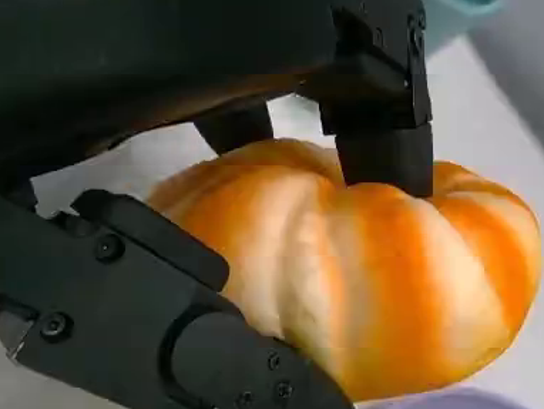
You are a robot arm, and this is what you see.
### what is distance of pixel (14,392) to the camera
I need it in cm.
17.9

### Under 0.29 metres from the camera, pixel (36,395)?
yes

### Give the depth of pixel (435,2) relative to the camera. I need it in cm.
21.0

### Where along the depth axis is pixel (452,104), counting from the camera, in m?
0.342

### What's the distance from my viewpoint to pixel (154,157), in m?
0.234

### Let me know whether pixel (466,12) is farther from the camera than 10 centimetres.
yes

